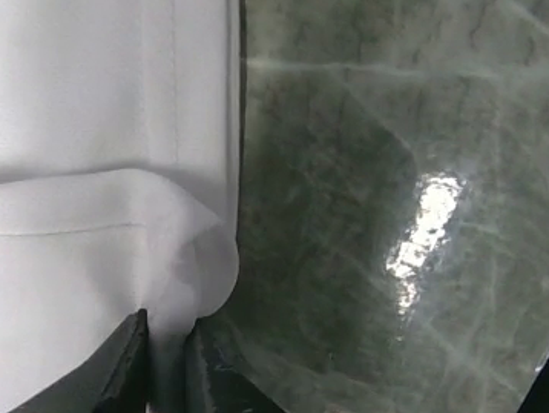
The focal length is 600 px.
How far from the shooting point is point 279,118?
0.14m

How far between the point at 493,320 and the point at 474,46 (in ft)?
0.20

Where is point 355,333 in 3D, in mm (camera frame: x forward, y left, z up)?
(146, -19, -31)

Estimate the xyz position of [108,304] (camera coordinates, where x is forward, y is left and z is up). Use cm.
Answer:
(14.5, 4.1, -2.4)

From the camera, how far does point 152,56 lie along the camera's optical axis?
132mm

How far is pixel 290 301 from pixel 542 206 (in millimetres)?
58

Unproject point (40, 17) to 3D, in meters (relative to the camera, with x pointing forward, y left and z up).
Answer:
(0.132, 0.052, 0.042)

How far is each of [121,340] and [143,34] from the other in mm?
66

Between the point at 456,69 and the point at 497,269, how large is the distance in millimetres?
44

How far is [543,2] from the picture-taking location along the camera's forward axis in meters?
0.13

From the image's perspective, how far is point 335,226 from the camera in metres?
0.14

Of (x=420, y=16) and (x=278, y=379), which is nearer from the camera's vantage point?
(x=420, y=16)

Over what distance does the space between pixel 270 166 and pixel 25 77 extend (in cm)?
6.0

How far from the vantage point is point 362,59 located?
0.13 m

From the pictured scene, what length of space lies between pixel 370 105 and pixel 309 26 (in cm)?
2.1

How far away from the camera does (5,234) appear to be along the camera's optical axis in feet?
0.46

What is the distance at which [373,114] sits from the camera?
134 mm

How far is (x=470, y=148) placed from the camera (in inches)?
5.26

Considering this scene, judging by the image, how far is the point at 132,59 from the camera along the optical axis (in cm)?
13.2
